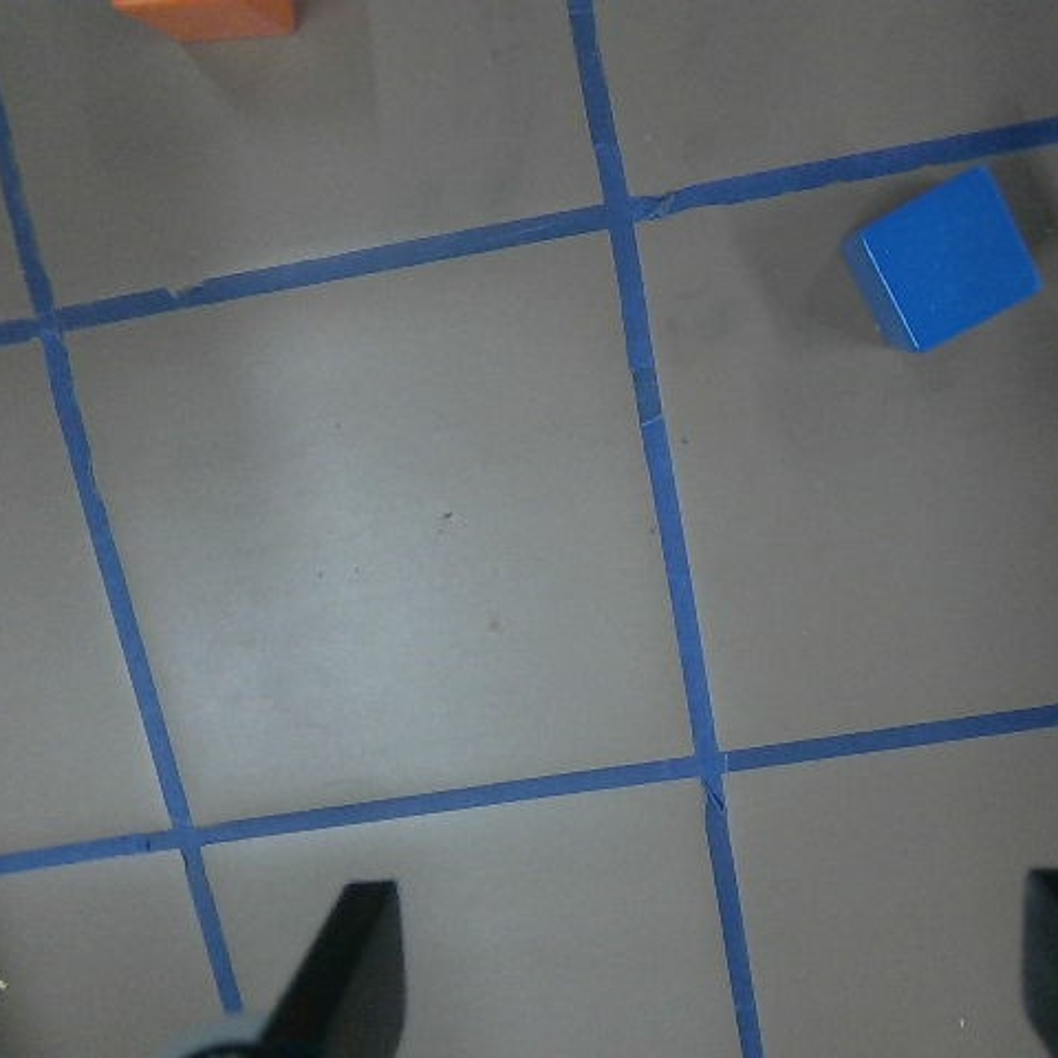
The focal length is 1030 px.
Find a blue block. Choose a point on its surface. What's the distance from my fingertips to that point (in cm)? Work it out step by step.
Where the fingertips would meet: at (705, 898), depth ≈ 16.0 cm
Blue block: at (942, 263), depth ≈ 36.0 cm
Ahead = object depth - fingertip depth = 36.0 - 16.0 = 20.0 cm
Right of the fingertips ≈ 9.8 cm
Down from the fingertips ≈ -15.1 cm
Distance = √(ahead² + right² + down²) = √(20.0² + 9.8² + (-15.1)²) = 26.9 cm
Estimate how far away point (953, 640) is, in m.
0.439
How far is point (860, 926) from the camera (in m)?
0.468
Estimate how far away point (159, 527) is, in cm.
44.6
